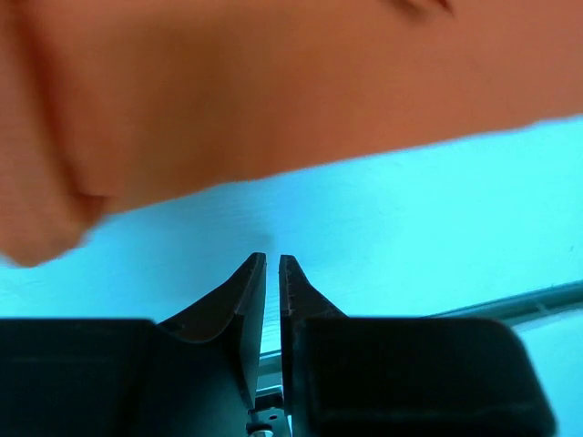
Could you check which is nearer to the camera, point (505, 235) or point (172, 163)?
Point (172, 163).
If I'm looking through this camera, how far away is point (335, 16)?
116 millimetres.
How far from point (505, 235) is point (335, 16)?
156 millimetres.
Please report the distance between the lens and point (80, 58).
107 millimetres.
